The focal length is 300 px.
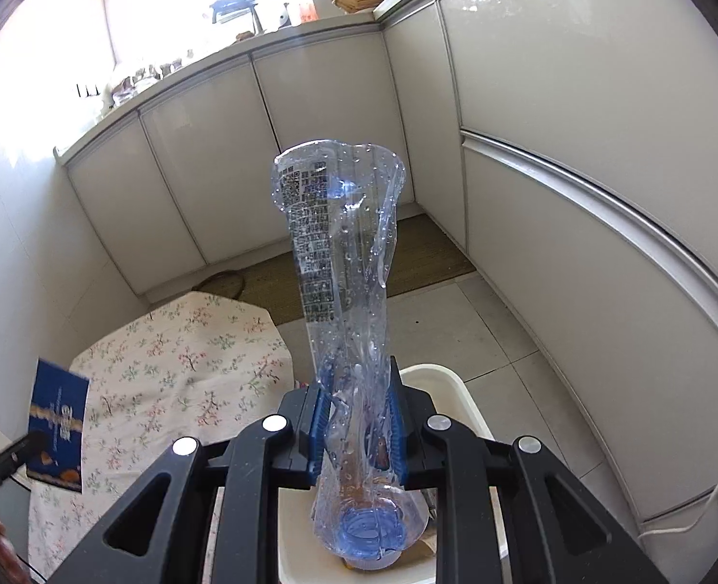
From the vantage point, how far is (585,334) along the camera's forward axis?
0.340 m

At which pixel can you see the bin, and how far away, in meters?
(458, 400), 0.281 meters

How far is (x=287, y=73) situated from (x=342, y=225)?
0.891 m

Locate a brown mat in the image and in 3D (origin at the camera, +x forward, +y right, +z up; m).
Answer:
(426, 260), at (0.885, 0.206, 0.096)

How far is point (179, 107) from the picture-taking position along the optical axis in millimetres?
654

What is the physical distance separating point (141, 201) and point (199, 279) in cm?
39.9

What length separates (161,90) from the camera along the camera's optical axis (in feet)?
1.941

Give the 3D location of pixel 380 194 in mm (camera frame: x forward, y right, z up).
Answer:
(84, 6, 29)

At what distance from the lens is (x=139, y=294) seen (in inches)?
39.93

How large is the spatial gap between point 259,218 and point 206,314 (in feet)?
1.780

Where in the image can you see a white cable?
(715, 490)

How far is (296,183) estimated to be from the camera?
80 millimetres

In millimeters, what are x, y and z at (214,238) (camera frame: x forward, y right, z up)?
(962, -515, 191)

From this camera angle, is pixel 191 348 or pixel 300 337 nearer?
pixel 191 348

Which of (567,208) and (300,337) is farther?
(300,337)

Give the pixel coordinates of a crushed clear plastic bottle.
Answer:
(339,274)

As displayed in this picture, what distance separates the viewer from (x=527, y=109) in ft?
1.030

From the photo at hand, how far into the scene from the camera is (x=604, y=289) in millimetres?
284

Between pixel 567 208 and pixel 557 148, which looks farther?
pixel 567 208

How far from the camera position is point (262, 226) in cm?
97.6

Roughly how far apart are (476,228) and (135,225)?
1107mm
